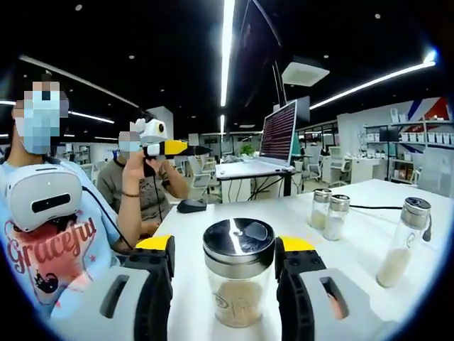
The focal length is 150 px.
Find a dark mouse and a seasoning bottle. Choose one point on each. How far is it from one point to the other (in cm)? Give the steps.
Dark mouse: pixel (186, 206), depth ≈ 45.0 cm
Seasoning bottle: pixel (339, 202), depth ≈ 21.7 cm
Gap in the image plane ≈ 33.8 cm
Depth gap = 45.0 - 21.7 = 23.3 cm
Straight-line distance = √(gap in the image plane² + depth gap²) = √(33.8² + 23.3²) = 41.1 cm
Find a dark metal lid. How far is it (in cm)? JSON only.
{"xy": [238, 244], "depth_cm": 8.9}
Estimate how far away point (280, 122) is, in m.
0.57
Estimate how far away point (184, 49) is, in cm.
177.4
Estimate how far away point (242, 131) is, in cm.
492.6
